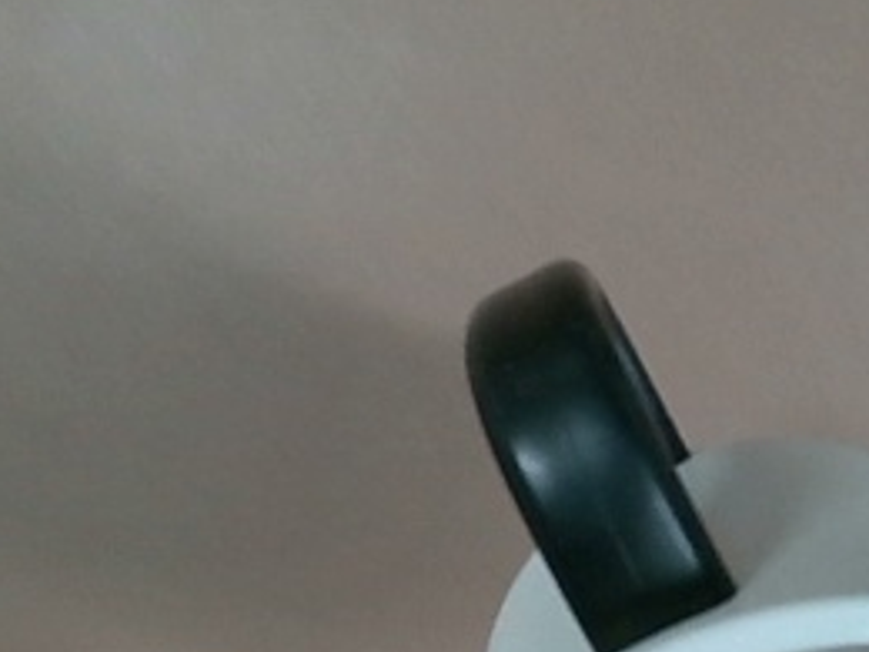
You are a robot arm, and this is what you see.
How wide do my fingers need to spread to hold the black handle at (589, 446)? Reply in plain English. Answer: That'd be about 0.7 in.
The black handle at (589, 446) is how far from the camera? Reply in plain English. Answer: 4.8 in, roughly.
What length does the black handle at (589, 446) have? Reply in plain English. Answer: It measures roughly 1.4 in.
